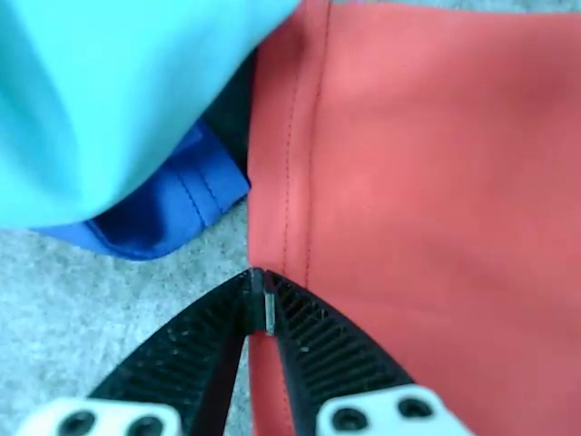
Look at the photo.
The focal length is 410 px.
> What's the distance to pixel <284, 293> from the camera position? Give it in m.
Estimated at 0.115 metres.
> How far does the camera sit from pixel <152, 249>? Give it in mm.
111 millimetres.
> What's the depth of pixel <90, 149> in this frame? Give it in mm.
73 millimetres from the camera.
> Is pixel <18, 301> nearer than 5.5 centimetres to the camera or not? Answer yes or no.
no
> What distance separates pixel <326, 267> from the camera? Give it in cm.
Somewhere near 12.5 centimetres.
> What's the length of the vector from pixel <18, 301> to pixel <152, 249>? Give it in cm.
I get 5.3 centimetres.
